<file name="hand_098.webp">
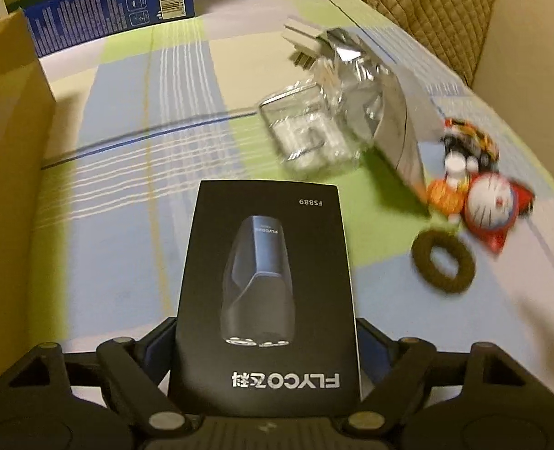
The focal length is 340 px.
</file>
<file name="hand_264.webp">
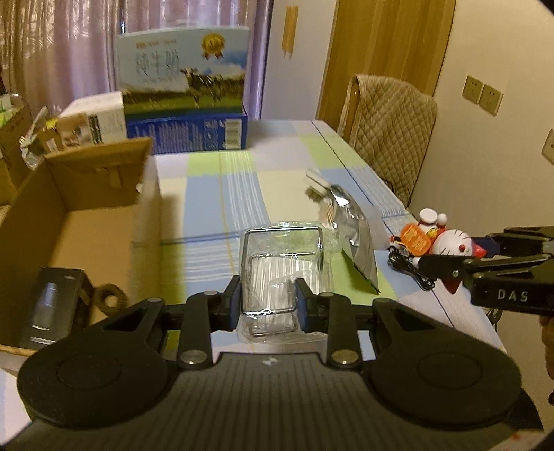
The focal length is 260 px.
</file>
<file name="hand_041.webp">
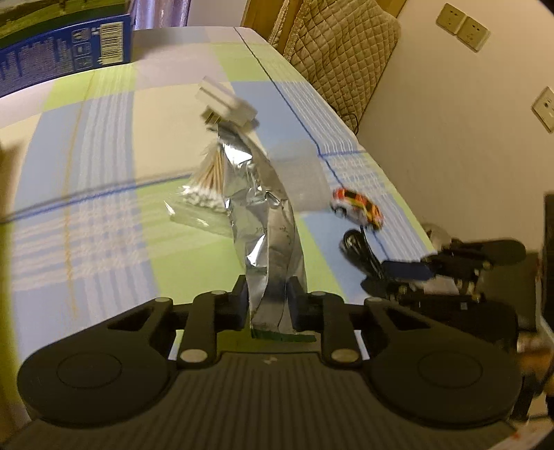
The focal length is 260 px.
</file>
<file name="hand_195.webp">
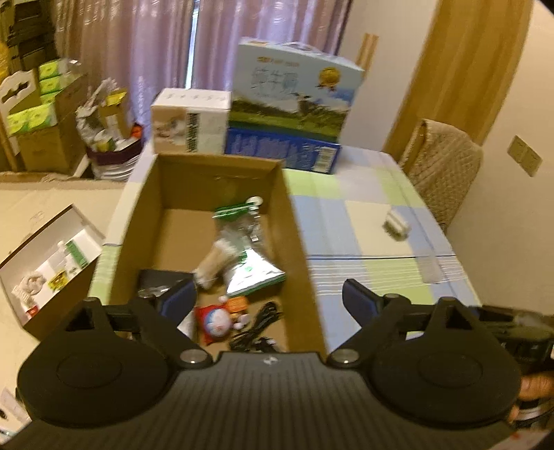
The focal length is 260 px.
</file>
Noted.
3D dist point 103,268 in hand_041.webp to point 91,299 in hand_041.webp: 28 millimetres
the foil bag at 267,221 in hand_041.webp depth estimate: 132 millimetres
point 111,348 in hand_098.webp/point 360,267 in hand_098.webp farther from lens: point 360,267 in hand_098.webp
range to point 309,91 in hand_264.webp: 849 millimetres
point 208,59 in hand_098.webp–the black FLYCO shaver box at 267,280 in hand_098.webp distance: 320 millimetres
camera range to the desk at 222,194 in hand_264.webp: 484 millimetres
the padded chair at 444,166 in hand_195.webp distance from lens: 834 millimetres
